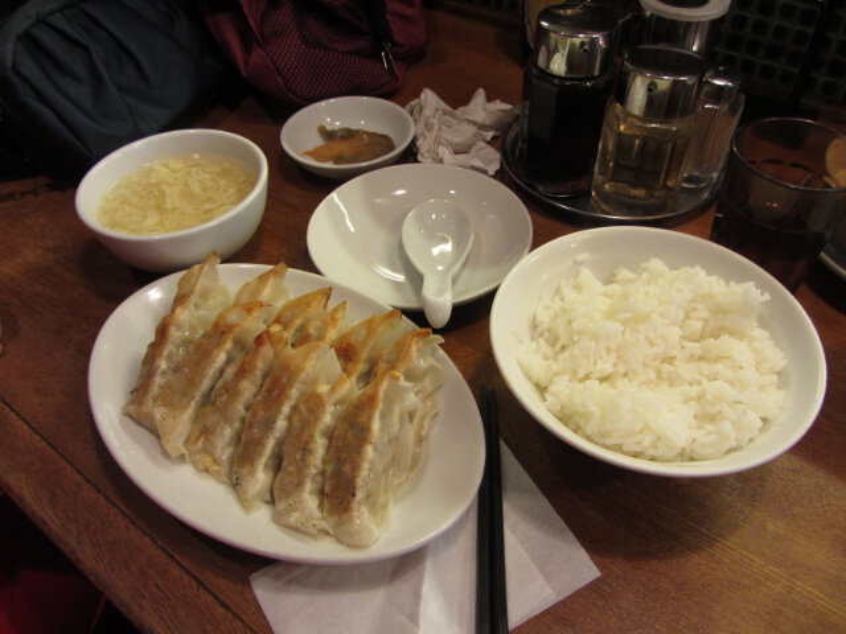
With the gripper opened to 2.4 centimetres, will the pan-fried gyoza dumpling at column 381, row 440 fit between the fingers? Return a boolean.
False
need distance the white ceramic saucer at column 382, row 214 to the bowl of egg drop soup at column 176, row 198
Round it. Reply in plain English.
The distance is about 14 centimetres.
Is the bowl of egg drop soup at column 176, row 198's width under 8 centimetres? Return a boolean.
False
how far away is the pan-fried gyoza dumpling at column 381, row 440 from the camera in this shot
Round it. Reply in plain English.
37 centimetres or so.
How do the pan-fried gyoza dumpling at column 381, row 440 and the bowl of white rice at column 657, row 350 compare in size? Which is bigger? Reply in plain English.
I think the bowl of white rice.
What length does the white ceramic saucer at column 382, row 214 have? Round it. Reply in plain English.
It measures roughly 15 centimetres.
